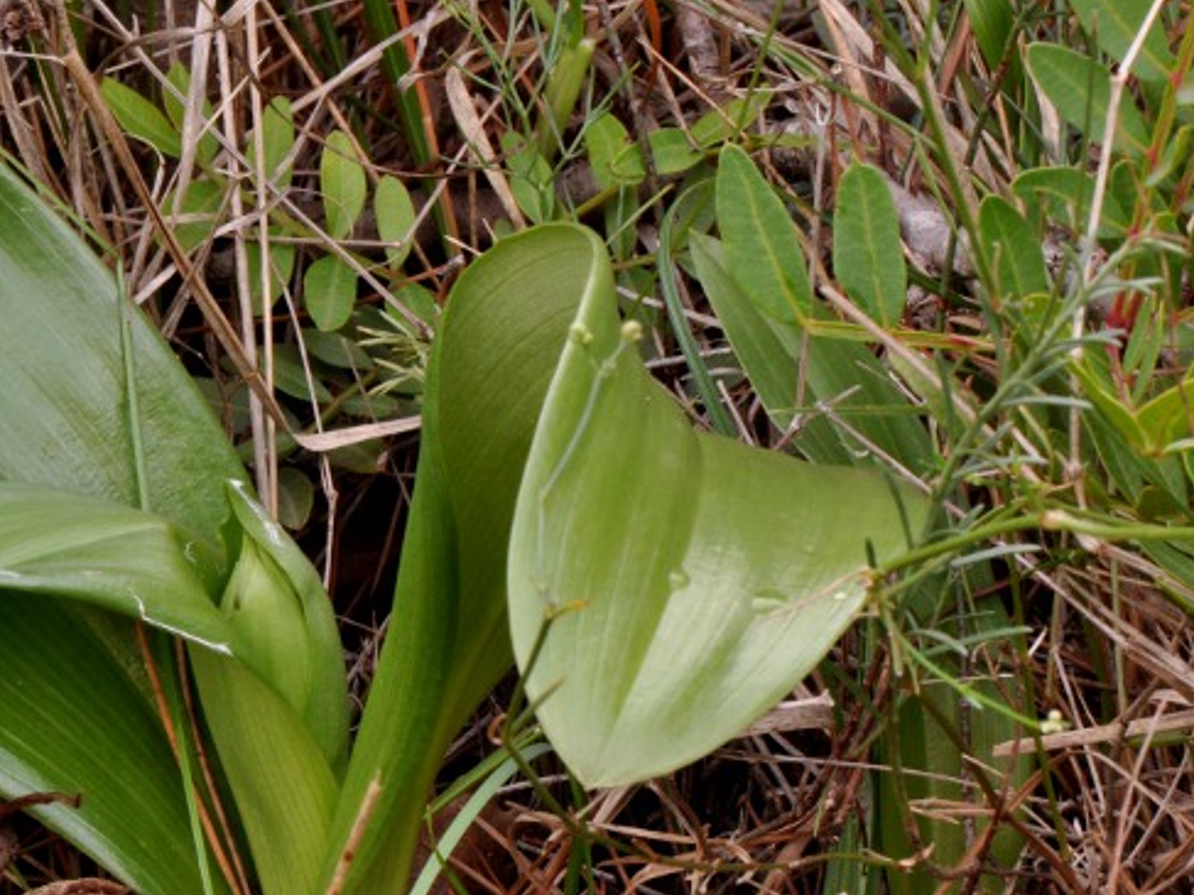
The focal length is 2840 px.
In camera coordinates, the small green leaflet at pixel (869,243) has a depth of 17.2 inches.
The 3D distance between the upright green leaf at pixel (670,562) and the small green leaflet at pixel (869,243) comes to 2.9 inches.
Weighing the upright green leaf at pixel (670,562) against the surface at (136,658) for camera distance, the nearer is the upright green leaf at pixel (670,562).
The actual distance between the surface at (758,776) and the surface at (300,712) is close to 3.6 inches.
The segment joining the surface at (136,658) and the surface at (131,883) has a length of 1.5 inches.
